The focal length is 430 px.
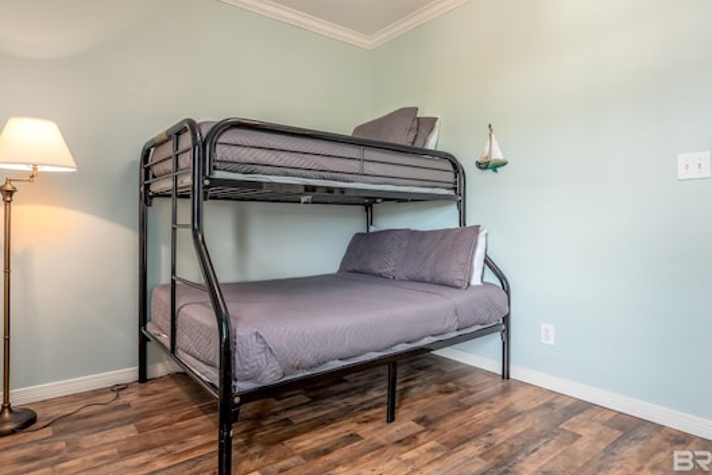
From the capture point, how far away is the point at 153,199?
243cm

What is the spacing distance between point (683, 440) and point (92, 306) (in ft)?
9.51

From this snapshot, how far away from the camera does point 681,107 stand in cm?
198

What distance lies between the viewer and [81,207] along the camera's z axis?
2.23 meters

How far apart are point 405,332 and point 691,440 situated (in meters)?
1.27

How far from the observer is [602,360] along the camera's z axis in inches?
89.6

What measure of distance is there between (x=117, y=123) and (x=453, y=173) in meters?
2.05

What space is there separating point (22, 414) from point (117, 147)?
140 centimetres

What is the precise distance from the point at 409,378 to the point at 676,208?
1.60 metres

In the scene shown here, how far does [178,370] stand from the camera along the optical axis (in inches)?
101

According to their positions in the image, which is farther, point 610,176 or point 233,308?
point 610,176

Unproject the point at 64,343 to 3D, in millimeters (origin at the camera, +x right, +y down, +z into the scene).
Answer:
(-1559, 564, 2216)

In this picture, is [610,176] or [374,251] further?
[374,251]

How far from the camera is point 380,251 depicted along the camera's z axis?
117 inches

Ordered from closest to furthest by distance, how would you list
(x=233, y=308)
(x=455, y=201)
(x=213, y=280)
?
(x=213, y=280) → (x=233, y=308) → (x=455, y=201)

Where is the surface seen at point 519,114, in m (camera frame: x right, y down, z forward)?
(0.96, -0.73, 2.57)

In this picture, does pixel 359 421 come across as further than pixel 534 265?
No

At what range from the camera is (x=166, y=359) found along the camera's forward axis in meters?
2.54

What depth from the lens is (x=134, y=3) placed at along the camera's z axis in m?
2.36

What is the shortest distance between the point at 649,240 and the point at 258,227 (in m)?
2.20

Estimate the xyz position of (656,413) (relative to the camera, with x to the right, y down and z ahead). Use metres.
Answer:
(1.38, 0.81, 2.09)

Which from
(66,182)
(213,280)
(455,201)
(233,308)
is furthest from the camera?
(455,201)

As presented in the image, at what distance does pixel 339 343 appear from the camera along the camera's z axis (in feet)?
5.55
